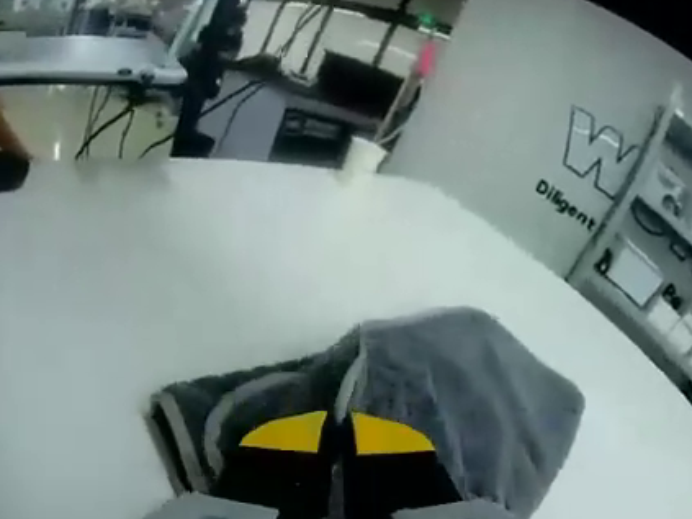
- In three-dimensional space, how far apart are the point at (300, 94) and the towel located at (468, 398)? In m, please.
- 2.118 m
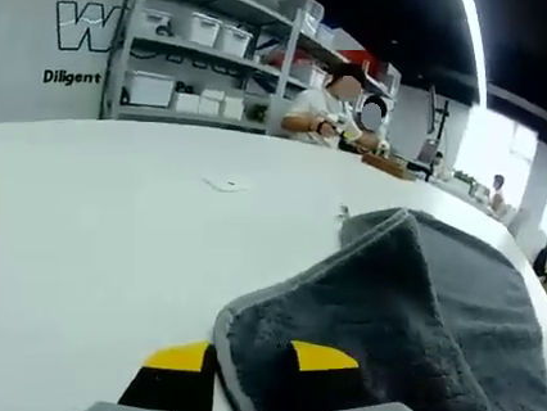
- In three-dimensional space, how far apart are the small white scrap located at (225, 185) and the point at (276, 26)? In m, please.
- 2.778 m
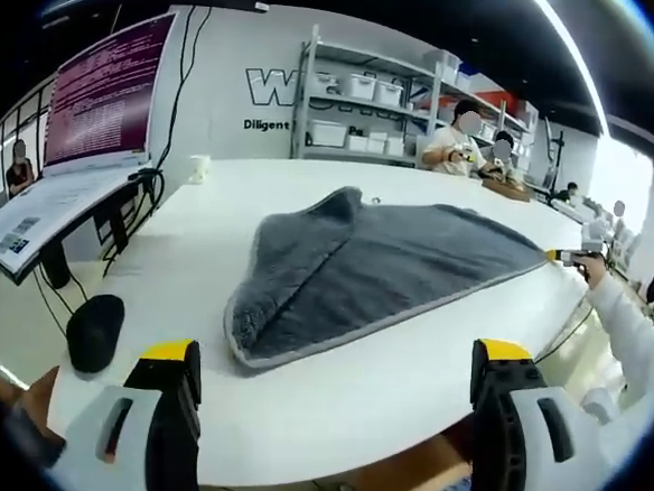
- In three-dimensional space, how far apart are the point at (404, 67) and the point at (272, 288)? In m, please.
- 2.888 m
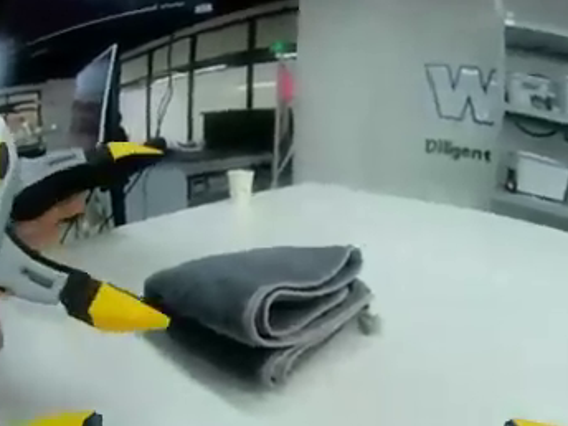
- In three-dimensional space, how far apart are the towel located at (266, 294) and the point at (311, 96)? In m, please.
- 3.000 m
